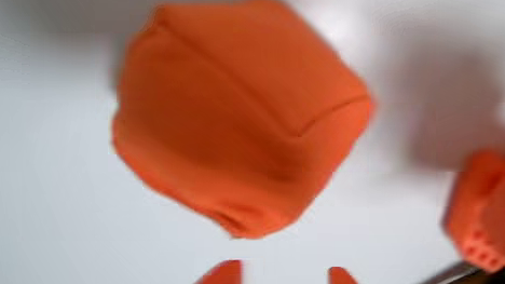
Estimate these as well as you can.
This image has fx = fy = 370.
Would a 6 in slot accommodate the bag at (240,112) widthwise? Yes
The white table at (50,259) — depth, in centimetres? Close to 18.6 cm.
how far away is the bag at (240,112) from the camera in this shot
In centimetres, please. Maybe 9.5 cm.
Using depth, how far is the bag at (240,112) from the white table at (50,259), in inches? Best guess: 6.3 in.
